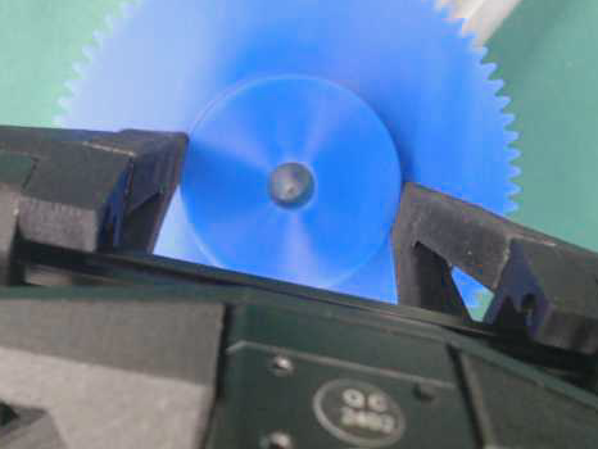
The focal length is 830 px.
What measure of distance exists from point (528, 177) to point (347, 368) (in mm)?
201

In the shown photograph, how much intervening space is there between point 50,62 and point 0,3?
23 mm

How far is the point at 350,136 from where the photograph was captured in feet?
0.586

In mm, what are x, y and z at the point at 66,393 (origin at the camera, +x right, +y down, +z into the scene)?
(-25, 18, 88)

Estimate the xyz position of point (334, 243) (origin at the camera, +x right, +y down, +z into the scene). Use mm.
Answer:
(8, 4, 182)

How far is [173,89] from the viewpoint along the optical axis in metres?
0.179

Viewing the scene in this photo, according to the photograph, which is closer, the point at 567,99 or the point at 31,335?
the point at 31,335

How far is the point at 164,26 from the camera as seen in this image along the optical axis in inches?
6.96

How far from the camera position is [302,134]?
0.178 m

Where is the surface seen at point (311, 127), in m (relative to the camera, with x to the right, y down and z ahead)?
(0.003, -0.021, 0.178)

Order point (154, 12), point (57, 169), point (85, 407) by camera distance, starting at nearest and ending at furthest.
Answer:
point (85, 407) → point (57, 169) → point (154, 12)

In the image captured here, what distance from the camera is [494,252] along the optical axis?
149 millimetres

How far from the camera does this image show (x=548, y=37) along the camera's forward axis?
10.78 inches

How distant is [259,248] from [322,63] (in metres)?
0.042

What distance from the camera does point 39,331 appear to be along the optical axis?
9.2 cm

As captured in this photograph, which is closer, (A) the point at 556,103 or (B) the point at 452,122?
(B) the point at 452,122

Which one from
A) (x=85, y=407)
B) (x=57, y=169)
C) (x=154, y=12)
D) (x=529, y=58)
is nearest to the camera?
(x=85, y=407)

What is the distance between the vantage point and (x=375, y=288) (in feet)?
0.612

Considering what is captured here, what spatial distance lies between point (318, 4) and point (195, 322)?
0.099m

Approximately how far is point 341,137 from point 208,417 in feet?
0.330

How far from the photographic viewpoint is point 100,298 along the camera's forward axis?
0.099 meters

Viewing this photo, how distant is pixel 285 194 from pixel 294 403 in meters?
0.097
